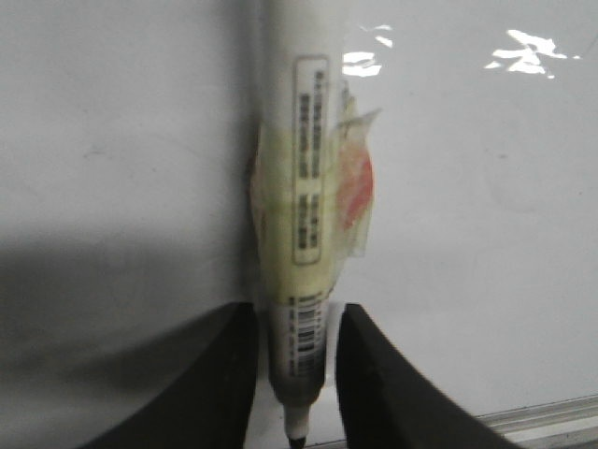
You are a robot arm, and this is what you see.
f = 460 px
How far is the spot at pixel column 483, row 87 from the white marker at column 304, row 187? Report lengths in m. 0.061
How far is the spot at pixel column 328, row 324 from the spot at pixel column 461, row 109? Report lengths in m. 0.069
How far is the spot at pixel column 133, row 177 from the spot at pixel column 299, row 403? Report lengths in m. 0.065
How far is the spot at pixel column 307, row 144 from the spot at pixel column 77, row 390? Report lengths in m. 0.096
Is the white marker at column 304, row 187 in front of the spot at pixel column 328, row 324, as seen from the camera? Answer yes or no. Yes
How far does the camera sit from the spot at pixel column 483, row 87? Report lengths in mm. 116
